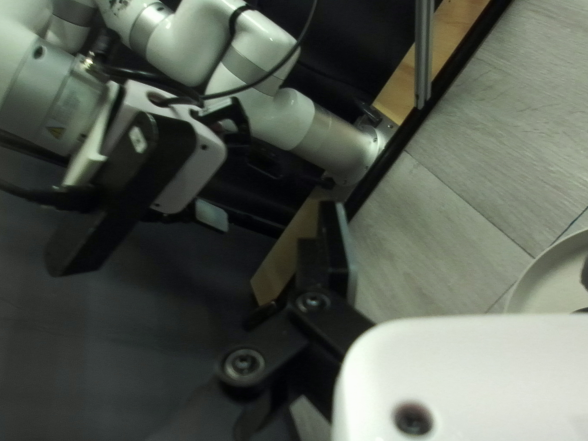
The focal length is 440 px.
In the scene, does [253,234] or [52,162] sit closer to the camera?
[52,162]

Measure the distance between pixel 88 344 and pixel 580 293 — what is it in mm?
703

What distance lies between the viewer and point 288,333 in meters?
0.103

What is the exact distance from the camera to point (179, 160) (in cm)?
30.0

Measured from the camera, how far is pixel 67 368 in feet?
2.203

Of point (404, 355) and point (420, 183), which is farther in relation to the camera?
point (420, 183)

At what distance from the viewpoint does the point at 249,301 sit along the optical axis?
39.73 inches

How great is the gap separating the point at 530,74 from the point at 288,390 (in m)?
0.657

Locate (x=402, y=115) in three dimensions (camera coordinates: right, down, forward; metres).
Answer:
(0.194, -0.188, 0.791)

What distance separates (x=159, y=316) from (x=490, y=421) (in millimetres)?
842

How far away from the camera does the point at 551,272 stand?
504mm

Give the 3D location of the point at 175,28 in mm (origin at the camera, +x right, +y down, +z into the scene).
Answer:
(-180, -292, 667)

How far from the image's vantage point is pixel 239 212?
47.28 inches

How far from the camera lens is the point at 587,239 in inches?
18.69

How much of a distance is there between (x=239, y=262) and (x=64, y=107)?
2.582ft

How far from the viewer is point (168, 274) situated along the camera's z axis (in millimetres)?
936

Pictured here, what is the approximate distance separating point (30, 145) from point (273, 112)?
624mm

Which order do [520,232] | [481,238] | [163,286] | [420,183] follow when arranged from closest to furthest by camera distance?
[520,232] < [481,238] < [420,183] < [163,286]

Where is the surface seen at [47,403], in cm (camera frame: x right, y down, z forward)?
(-34.8, 25.9, 61.7)

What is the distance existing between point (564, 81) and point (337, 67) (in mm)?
615

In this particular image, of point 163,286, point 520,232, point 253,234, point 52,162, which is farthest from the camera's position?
point 253,234

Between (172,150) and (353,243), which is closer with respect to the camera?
(172,150)

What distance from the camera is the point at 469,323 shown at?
0.080 m
